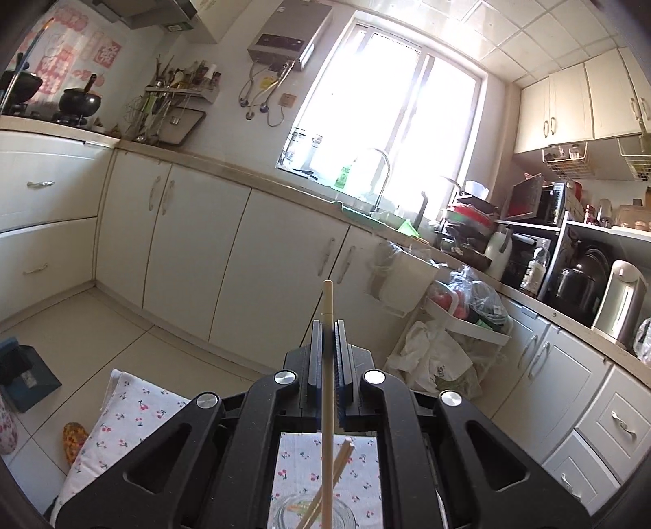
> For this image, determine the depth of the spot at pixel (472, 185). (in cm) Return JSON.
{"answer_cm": 120.1}
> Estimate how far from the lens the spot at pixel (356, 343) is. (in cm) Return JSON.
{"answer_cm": 95.6}
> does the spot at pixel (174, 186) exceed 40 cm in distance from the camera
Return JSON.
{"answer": true}
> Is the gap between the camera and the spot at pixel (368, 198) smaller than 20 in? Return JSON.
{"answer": false}
